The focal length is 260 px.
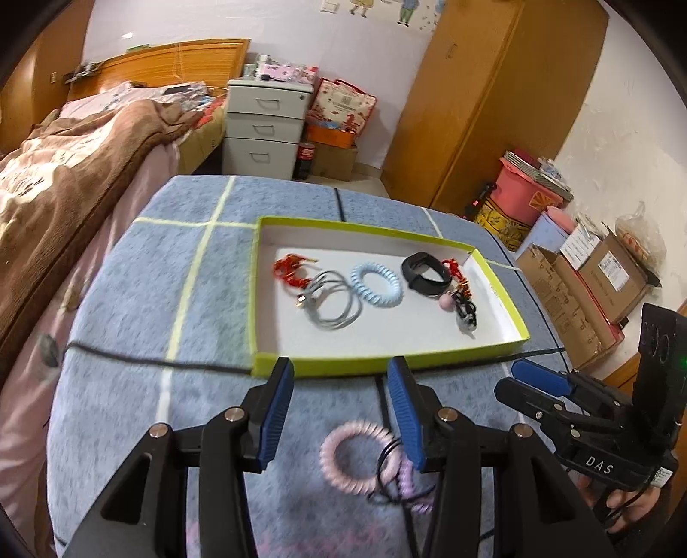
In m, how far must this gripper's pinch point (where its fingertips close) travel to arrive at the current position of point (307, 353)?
0.069

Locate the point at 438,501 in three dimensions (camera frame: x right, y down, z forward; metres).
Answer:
(0.023, 0.048, 0.045)

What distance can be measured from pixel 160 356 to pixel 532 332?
0.420 m

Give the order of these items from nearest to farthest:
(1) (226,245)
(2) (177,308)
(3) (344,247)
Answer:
1. (2) (177,308)
2. (1) (226,245)
3. (3) (344,247)

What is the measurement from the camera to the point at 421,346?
8.96 inches

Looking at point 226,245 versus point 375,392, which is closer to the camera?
point 375,392

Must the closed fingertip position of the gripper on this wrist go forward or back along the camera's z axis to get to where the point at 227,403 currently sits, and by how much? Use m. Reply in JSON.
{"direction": "forward", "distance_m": 0.022}

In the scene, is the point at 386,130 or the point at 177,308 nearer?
the point at 177,308

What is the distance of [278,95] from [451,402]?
4.208ft

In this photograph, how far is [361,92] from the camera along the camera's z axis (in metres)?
1.236

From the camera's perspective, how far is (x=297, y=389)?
0.175 m

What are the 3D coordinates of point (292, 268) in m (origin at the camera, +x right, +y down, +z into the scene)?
(-0.043, -0.025, 0.239)

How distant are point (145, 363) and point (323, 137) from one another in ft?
5.013

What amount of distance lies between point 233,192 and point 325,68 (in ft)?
4.957

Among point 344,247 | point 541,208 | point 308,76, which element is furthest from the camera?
point 308,76

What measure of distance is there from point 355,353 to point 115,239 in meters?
0.526

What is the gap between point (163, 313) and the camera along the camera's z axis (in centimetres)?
17.8

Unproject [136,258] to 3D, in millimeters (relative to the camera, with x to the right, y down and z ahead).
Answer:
(-199, -36, 201)

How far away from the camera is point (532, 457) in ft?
0.163

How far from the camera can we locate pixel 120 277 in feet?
0.597

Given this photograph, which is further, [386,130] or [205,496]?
[386,130]

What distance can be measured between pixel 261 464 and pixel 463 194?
1.241 metres

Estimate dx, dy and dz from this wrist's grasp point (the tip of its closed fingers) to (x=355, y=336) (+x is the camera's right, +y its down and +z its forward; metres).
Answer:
(0.013, -0.001, 0.086)

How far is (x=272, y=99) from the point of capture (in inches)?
36.56

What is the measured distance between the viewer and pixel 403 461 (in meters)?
0.152

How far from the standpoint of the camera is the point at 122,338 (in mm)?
151

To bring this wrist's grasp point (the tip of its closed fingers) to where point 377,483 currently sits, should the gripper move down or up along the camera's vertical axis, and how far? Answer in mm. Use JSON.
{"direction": "down", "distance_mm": 86}
